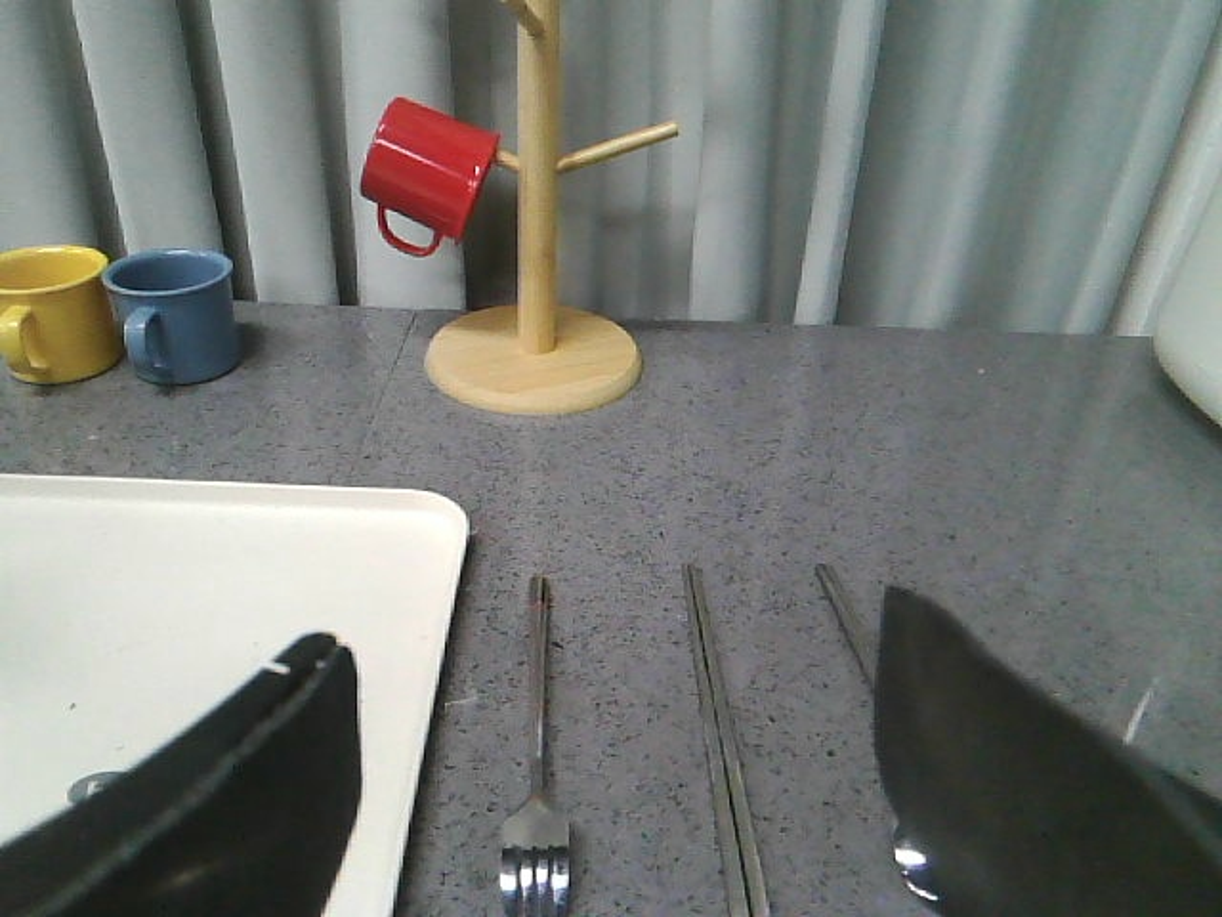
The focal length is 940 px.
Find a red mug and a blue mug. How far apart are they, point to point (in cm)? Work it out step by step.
Red mug: pixel (426, 161), depth ≈ 57.0 cm
Blue mug: pixel (172, 295), depth ≈ 58.1 cm
Offset across the image ≈ 17.6 cm
Depth offset = 58.1 - 57.0 = 1.1 cm
Straight-line distance = √(offset across the image² + depth offset²) = √(17.6² + 1.1²) = 17.6 cm
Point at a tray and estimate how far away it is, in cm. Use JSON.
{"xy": [149, 593], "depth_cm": 44.2}
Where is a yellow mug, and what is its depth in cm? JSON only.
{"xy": [58, 323], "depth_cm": 58.8}
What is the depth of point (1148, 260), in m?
0.718
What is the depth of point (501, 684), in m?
0.407
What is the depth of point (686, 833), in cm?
35.0
